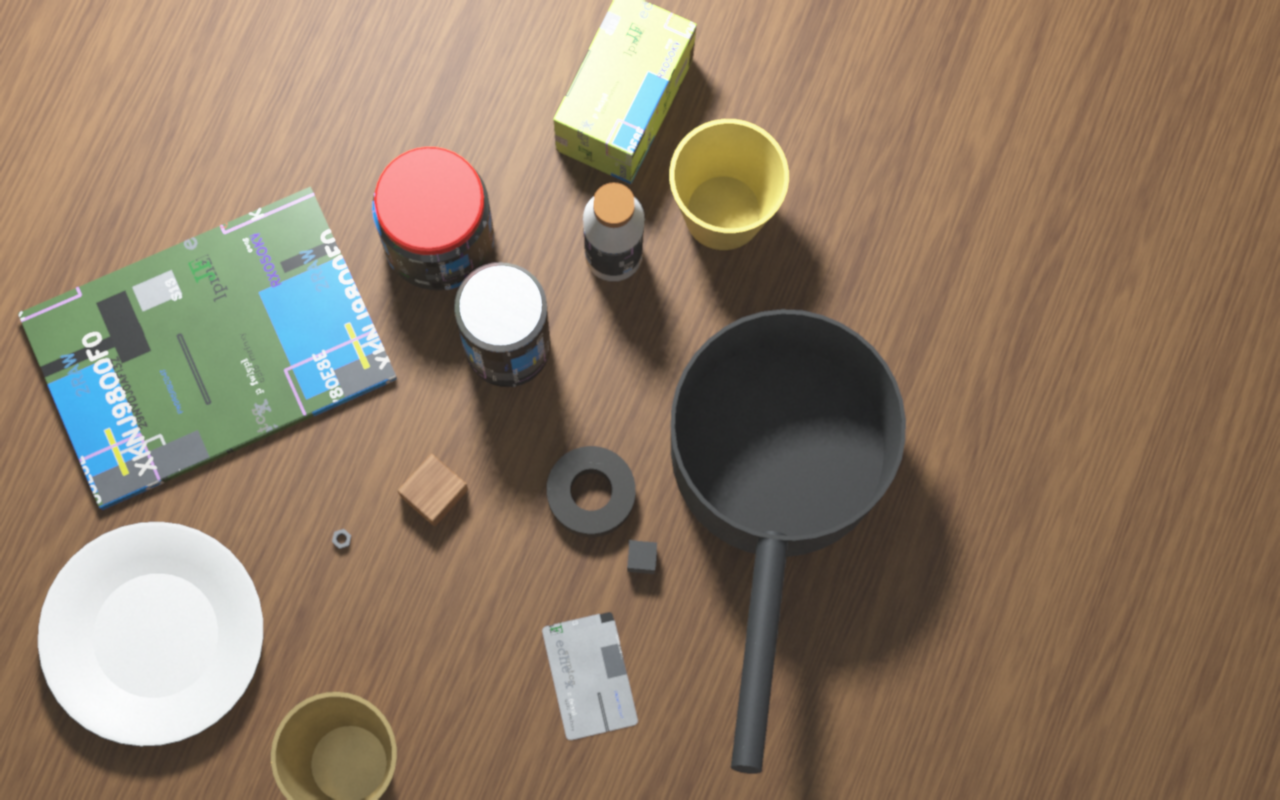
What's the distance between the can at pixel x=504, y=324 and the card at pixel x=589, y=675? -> about 1ft
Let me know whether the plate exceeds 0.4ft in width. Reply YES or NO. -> YES
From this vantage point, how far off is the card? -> about 6ft
